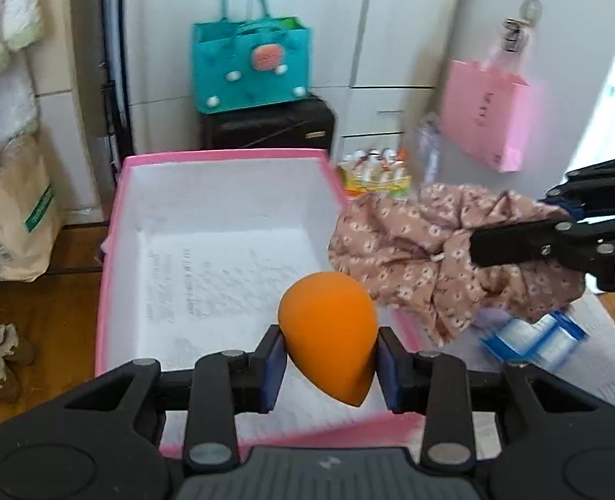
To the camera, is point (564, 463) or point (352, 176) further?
point (352, 176)

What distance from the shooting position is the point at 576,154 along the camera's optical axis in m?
0.827

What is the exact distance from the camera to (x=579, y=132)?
0.803 meters

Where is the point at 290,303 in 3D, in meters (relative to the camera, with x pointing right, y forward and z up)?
(-0.006, 0.151, -0.020)

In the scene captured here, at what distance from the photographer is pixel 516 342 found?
0.376 meters

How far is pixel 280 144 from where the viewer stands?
1025 mm

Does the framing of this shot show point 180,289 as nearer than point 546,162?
Yes

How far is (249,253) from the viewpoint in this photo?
43.8cm

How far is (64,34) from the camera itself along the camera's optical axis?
87.4cm

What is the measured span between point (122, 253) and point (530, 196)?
104.4 centimetres

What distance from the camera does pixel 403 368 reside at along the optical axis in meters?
0.111

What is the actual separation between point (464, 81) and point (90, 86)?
3.836ft

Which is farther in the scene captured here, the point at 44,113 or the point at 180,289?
the point at 44,113

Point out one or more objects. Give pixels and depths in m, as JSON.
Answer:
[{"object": "pink box", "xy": [221, 162], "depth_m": 0.395}, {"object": "blue packet", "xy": [535, 339], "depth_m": 0.381}, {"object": "orange sponge", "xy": [328, 336], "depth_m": 0.141}, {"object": "scrunchie", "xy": [434, 260], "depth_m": 0.186}]

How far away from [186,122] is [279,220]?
2.658ft

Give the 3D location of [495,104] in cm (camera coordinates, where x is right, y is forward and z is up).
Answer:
(51.6, 98.8, 40.2)

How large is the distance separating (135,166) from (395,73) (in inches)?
43.79

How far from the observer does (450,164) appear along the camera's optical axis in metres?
1.316
